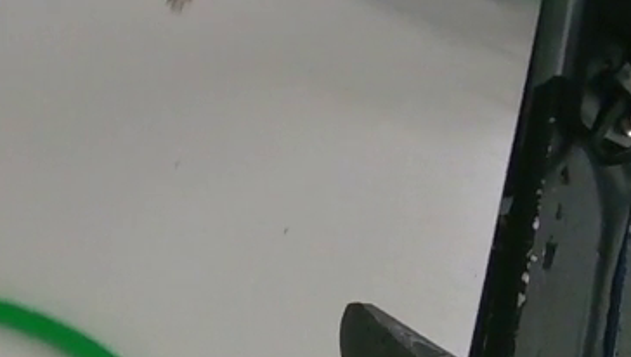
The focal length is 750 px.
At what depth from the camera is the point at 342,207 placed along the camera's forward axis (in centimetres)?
40.1

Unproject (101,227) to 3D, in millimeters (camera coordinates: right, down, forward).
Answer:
(-101, 23, 339)

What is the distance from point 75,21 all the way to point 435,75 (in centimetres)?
20.7

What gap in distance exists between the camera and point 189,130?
1.228ft

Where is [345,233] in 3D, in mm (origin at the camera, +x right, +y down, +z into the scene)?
(14, 29, 397)

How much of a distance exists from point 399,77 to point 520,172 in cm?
9.4

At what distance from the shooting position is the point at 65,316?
0.320 meters

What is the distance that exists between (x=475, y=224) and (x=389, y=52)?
10.7cm

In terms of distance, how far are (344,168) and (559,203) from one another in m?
0.134

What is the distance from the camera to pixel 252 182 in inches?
15.01

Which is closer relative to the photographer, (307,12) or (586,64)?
(307,12)

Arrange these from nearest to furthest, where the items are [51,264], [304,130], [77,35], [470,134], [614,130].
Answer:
1. [51,264]
2. [77,35]
3. [304,130]
4. [470,134]
5. [614,130]

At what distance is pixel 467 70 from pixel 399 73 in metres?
0.046

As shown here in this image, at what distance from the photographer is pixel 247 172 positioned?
38.2cm

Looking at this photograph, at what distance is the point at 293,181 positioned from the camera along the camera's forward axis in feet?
1.287

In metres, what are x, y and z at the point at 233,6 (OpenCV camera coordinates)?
(-0.046, -0.093, 0.407)

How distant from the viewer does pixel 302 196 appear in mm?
392

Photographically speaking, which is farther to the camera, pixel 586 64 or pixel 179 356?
pixel 586 64

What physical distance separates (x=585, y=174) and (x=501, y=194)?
2.21 inches

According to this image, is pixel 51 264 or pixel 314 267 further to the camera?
pixel 314 267

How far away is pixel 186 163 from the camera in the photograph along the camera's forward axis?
0.368m

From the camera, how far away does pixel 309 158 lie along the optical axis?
400mm

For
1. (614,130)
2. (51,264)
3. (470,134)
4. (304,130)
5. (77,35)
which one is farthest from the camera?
(614,130)
